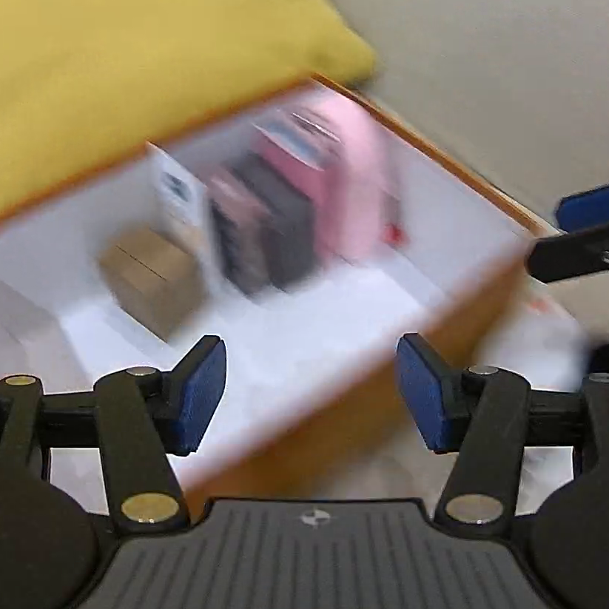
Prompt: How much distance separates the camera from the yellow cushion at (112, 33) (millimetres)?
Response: 507 millimetres

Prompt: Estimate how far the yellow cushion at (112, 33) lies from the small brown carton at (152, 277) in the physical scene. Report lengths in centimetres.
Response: 29.2 centimetres

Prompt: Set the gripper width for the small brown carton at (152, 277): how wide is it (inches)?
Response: 2.8 inches

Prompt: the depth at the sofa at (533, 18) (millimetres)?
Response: 447 millimetres

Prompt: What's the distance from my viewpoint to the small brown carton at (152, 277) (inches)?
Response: 13.7 inches

